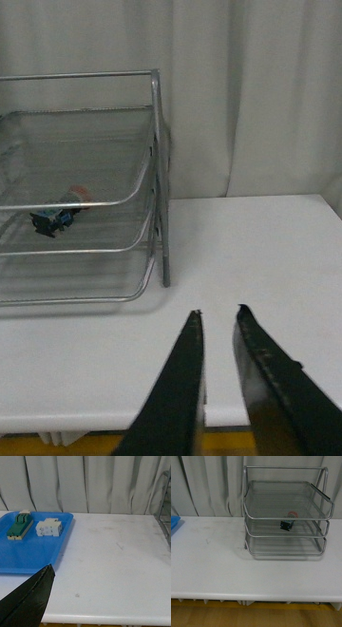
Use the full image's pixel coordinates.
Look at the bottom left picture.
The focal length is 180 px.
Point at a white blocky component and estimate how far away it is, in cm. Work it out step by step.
Location: (48, 528)
Edge pixels: (36, 526), (62, 527)
Size in the image = √((62 − 36)² + (527 − 526)²) = 26 px
Actual size ≈ 8.5 cm
Depth = focal length × actual size ÷ size in the image = 180 × 8.5 ÷ 26 = 58.8 cm
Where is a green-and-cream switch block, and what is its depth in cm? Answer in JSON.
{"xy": [20, 526], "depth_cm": 60.8}
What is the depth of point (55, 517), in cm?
71.3
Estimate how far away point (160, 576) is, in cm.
46.9
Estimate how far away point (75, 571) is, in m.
0.471
